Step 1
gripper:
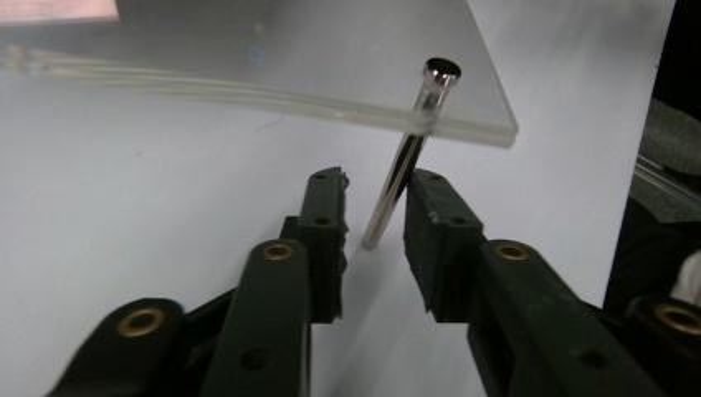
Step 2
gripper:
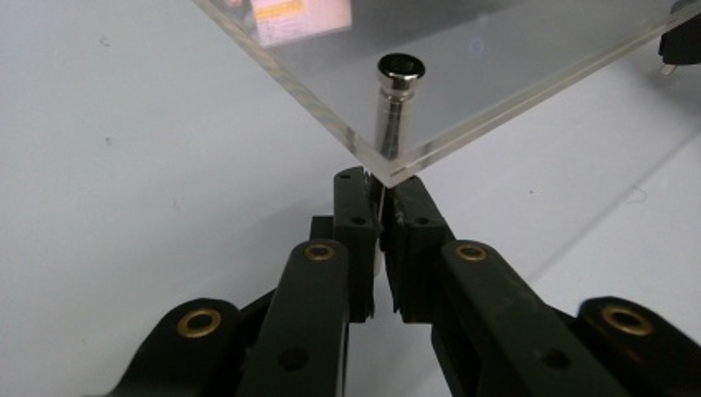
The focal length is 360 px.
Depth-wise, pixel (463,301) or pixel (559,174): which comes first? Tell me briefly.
In the comparison between pixel (463,301) and pixel (559,174), the closer to the camera is pixel (463,301).
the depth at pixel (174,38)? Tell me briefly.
Pixel (174,38) sits 16 centimeters from the camera.
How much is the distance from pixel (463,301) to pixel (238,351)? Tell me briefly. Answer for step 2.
A string stretched from pixel (463,301) to pixel (238,351) would measure 4 centimeters.
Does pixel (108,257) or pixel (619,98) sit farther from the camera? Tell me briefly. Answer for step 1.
Between pixel (619,98) and pixel (108,257), the one that lies farther from the camera is pixel (619,98).
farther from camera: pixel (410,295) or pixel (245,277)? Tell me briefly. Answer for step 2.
Between pixel (245,277) and pixel (410,295), the one that lies farther from the camera is pixel (245,277).
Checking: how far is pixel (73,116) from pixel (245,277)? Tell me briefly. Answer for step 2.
Measured in 3D, the distance from pixel (73,116) to pixel (245,277) is 9 centimeters.
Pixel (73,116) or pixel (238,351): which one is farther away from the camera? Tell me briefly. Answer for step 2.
Checking pixel (73,116) against pixel (238,351), the farther from the camera turns out to be pixel (73,116).
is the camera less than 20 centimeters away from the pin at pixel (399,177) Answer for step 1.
yes
